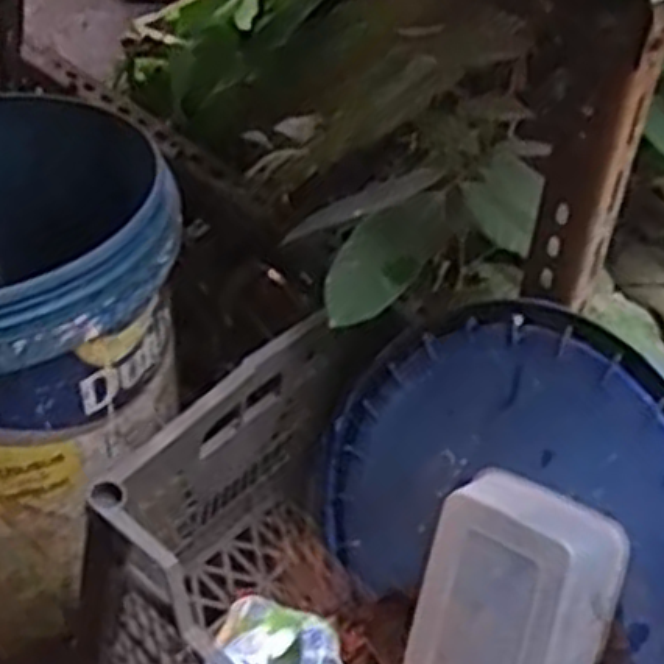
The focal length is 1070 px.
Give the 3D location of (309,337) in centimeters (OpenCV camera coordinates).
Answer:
(-1.6, 0.4, 75.8)

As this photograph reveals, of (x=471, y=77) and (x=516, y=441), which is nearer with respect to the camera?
(x=516, y=441)

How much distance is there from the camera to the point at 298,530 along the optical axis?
2.757 feet

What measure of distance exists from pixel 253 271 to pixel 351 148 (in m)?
0.271

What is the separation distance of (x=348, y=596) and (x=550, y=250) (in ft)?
0.990

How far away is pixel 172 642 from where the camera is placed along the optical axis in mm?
652

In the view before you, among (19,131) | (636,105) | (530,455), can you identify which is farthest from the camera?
(19,131)

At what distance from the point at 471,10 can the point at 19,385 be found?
99.4 centimetres

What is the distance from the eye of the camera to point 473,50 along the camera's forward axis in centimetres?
152.4

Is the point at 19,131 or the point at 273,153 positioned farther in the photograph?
the point at 273,153

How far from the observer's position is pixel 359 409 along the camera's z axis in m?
0.793

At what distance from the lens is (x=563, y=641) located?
64.3 centimetres

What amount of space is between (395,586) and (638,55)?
40.0 cm

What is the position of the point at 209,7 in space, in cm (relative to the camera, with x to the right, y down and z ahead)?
(-15.4, -40.8, 133.1)

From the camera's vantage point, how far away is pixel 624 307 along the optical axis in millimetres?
760

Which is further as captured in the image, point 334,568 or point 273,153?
point 273,153

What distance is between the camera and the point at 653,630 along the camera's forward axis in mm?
638

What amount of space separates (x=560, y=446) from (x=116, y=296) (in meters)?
0.307

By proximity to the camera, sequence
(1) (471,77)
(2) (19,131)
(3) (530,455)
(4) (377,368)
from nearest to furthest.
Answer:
1. (3) (530,455)
2. (4) (377,368)
3. (2) (19,131)
4. (1) (471,77)

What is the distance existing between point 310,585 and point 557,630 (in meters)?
0.238

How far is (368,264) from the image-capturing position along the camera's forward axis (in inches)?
29.97

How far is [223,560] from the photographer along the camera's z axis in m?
0.826

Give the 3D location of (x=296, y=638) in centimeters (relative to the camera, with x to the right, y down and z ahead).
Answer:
(-2.5, 21.1, 74.1)
